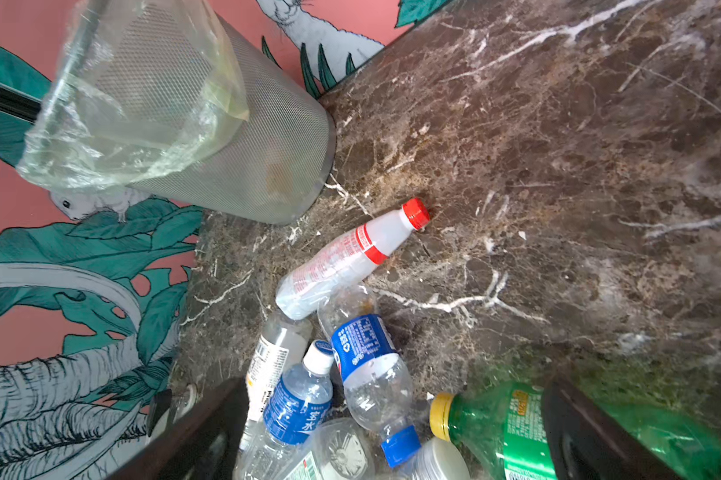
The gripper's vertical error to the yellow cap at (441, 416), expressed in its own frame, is 5 in down.
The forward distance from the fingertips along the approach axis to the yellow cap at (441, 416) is 3 in.
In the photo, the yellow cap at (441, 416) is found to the right of the gripper.
